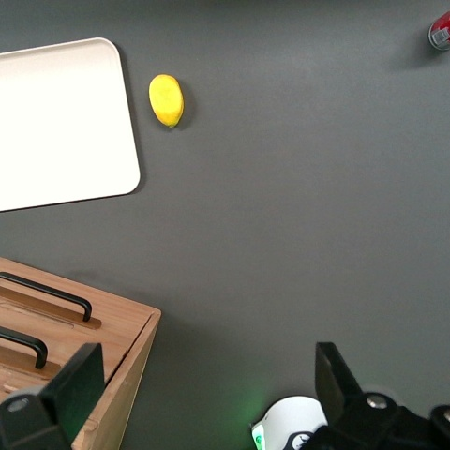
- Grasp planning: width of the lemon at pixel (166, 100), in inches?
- 2.1 in, roughly.
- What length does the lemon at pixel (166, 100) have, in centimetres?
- 8.2 cm, roughly.
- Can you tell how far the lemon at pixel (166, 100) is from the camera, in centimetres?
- I'd say 59.9 cm.
